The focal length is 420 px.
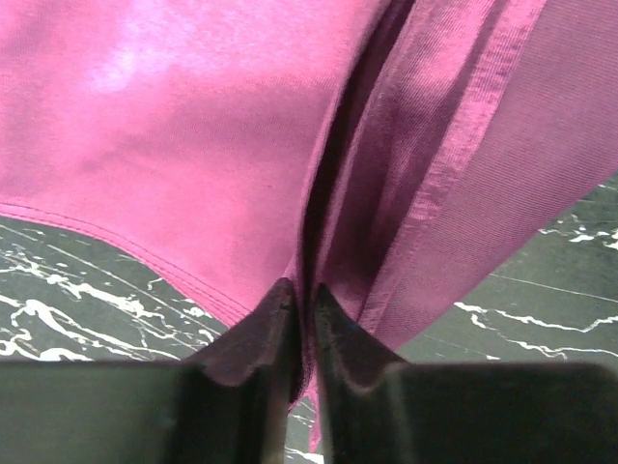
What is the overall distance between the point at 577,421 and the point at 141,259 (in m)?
0.17

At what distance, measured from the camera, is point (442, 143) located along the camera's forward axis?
111 millimetres

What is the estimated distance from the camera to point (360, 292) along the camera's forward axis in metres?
0.14

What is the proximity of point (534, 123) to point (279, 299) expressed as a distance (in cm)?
8.1

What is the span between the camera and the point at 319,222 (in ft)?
0.44

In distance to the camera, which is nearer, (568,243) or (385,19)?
(385,19)

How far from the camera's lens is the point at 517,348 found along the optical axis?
0.16 m

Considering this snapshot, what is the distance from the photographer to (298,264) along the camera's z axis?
0.14m

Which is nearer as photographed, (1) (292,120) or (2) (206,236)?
(1) (292,120)

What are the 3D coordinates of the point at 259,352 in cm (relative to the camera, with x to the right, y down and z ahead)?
(-1.0, 2.4, 8.2)

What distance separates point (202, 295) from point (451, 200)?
0.372 ft

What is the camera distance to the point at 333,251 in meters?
0.14

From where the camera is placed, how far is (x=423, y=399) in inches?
1.25

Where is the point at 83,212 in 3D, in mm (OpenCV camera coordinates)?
(-92, -8, 169)

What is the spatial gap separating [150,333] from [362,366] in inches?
6.79

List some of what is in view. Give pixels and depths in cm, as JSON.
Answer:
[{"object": "napkin", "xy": [148, 126], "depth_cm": 13.9}]

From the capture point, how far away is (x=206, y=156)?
0.14 meters

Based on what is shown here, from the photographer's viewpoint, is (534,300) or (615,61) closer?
(615,61)
